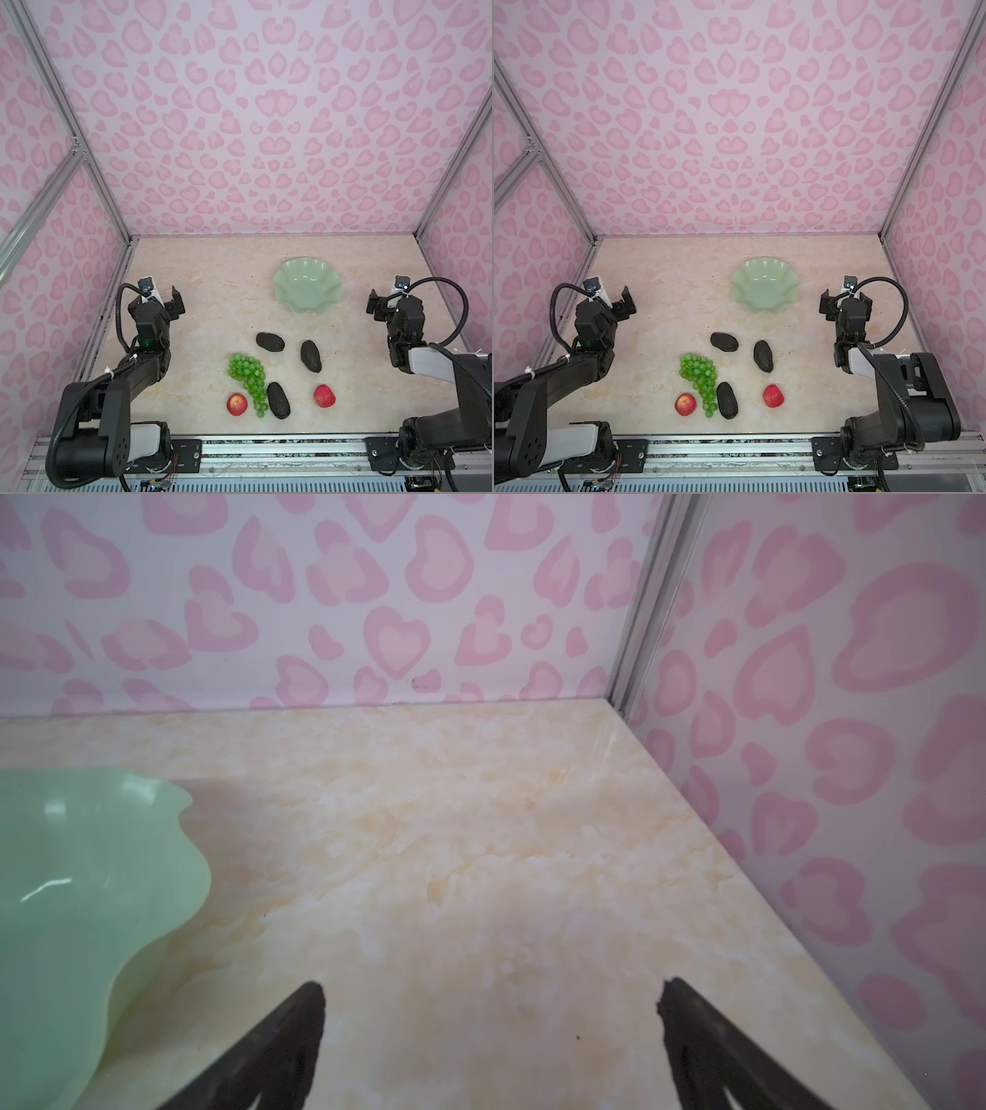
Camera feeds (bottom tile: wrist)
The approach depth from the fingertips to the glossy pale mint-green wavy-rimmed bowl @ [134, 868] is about eleven centimetres.
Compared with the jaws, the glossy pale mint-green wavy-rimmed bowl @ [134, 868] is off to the left.
